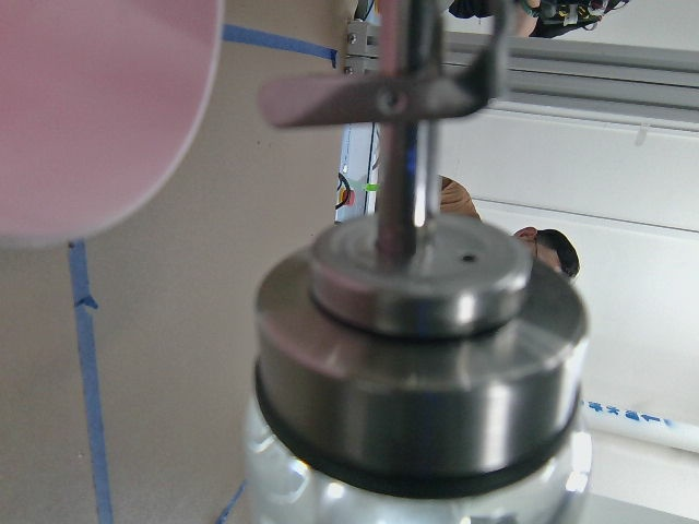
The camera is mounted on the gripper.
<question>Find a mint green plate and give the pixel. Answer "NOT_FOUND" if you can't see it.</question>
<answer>NOT_FOUND</answer>
<question>Check whether the camera can see a silver cap. True or false?</question>
<answer>True</answer>
